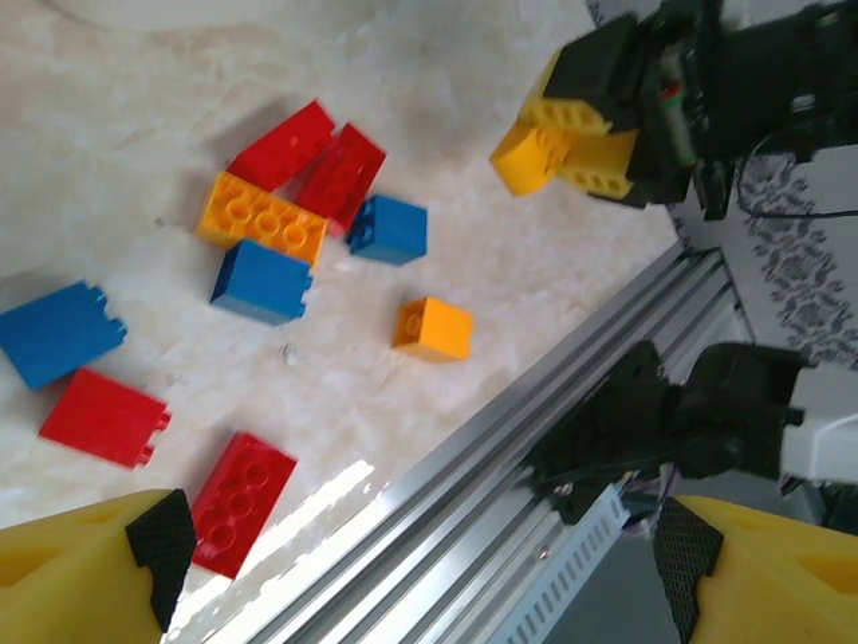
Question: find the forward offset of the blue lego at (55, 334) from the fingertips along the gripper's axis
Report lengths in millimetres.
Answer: 120 millimetres

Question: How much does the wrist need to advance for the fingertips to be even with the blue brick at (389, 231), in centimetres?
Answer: 24.1 centimetres

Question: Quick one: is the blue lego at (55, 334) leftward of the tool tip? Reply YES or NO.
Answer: YES

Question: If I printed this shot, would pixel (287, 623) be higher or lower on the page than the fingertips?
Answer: lower

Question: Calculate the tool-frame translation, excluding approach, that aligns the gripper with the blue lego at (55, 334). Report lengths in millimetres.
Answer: left by 151 millimetres and down by 25 millimetres

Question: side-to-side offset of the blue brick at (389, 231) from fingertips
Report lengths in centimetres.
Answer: left by 2.1 centimetres

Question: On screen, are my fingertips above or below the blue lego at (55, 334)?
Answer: below

